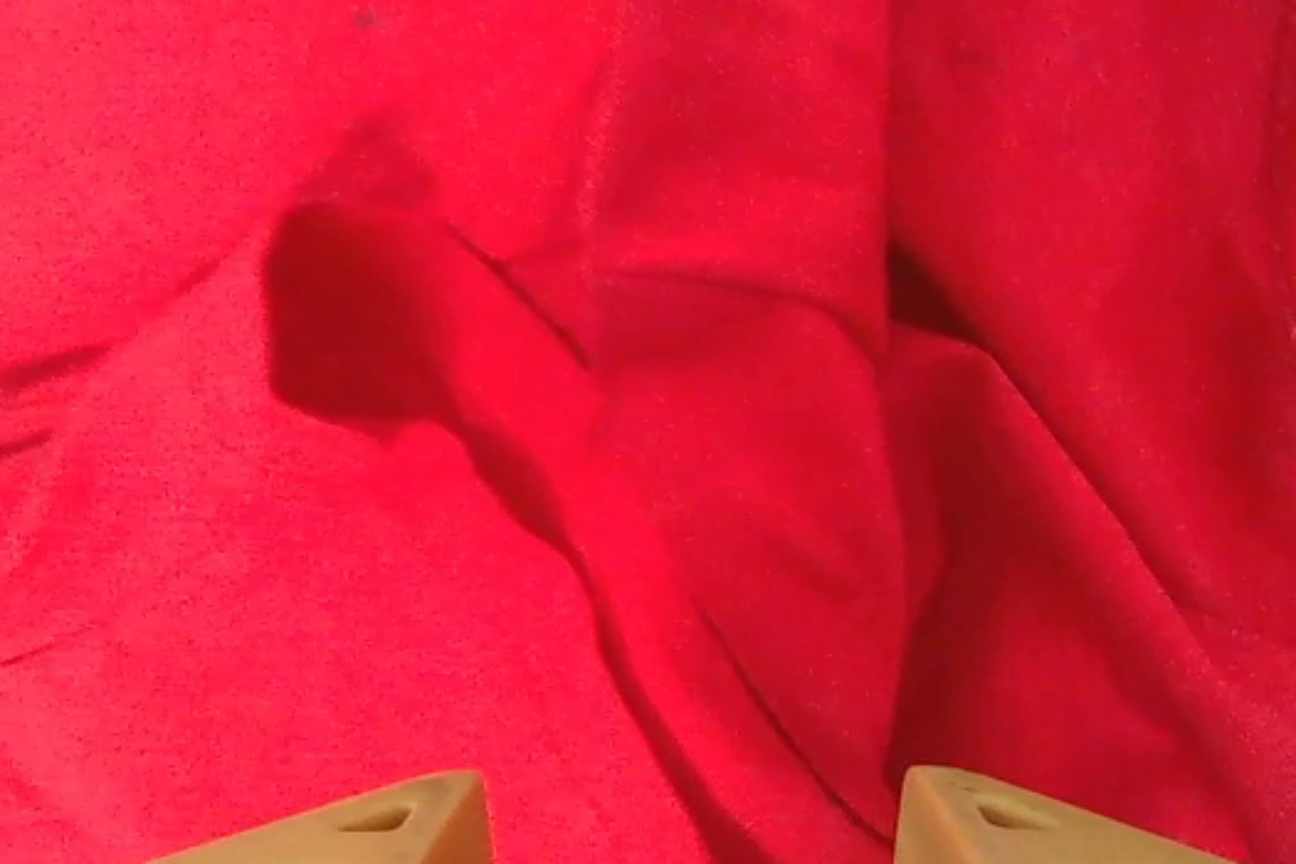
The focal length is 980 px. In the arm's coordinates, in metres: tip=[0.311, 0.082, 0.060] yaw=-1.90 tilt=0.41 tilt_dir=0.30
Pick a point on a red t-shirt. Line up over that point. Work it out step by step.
Red t-shirt: pixel (680, 359)
Going straight down, the gripper lands at: (772, 667)
Offset right in the picture ≈ -0.012 m
Offset up in the picture ≈ 0.042 m
Picture right, in the arm's axes = (cos(yaw), sin(yaw)) = (cos(-1.90), sin(-1.90)) = (-0.323, -0.946)
Picture up, in the arm's axes = (-sin(yaw), cos(yaw)) = (0.946, -0.323)
Move = offset right · picture right + offset up · picture up = -0.012 · (-0.323, -0.946) + 0.042 · (0.946, -0.323) = (0.044, -0.002) m
Target = tip + move = (0.311, 0.082) + (0.044, -0.002) = (0.355, 0.080) m
Length of the move = √(0.044² + (-0.002)²) = 0.044 m
Lined up before the move (within 0.02 m)? 0.044 ≥ 0.02, so no
